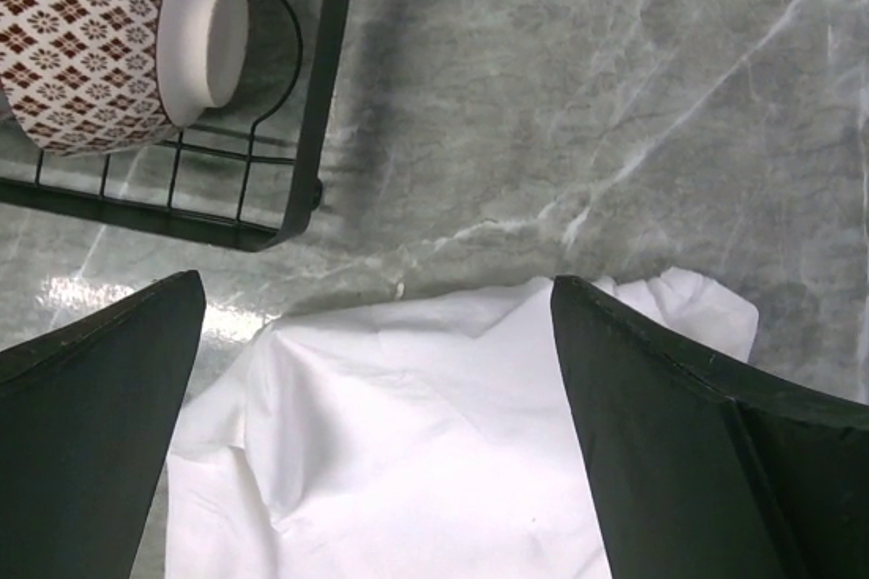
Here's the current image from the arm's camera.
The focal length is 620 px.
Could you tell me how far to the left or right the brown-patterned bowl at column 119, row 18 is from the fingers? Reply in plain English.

Compared with the fingertips, the brown-patterned bowl at column 119, row 18 sits off to the side by 9.0 cm left.

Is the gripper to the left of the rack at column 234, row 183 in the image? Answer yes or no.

no

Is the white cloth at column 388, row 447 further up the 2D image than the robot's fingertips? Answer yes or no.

No.

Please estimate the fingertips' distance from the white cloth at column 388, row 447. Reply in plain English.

The distance separating the white cloth at column 388, row 447 from the fingertips is 18.8 cm.

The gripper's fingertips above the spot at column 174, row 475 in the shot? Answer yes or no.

Yes.

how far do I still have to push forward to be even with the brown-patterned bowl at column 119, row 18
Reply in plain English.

Only counting the approach direction, the brown-patterned bowl at column 119, row 18 is forward of the fingertip plane by 10.4 cm.

